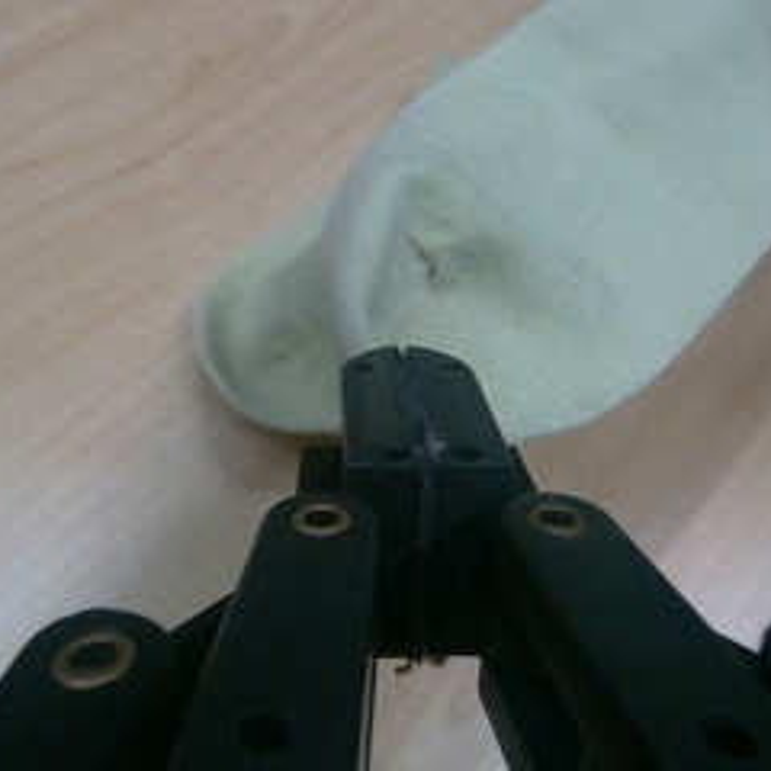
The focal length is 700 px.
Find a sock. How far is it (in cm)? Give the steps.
Position in the image: (599, 194)
Edges: (458, 68), (694, 335)
Apparent size = √((694 − 458)² + (335 − 68)²) = 356 px
Physical size ≈ 7.4 cm
Depth = focal length × physical size / apparent size = 700 × 7.4 / 356 = 14.6 cm
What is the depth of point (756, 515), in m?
0.200
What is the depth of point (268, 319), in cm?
21.7
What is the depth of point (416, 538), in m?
0.082
